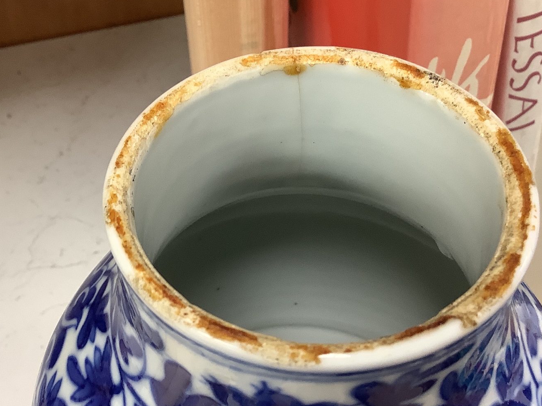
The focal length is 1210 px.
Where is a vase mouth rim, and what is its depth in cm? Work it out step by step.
Pixel: (329, 353)
Edges: (107, 215), (537, 229)
Apparent size = sqrt((537 - 107)^2 + (229 - 215)^2) = 430 px
True size: about 10.0 cm
Depth = focal length * true size / apparent size = 1210 * 10.0 / 430 = 28.1 cm
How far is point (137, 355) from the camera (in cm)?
29.7
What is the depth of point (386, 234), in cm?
37.7
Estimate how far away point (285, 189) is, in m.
0.37
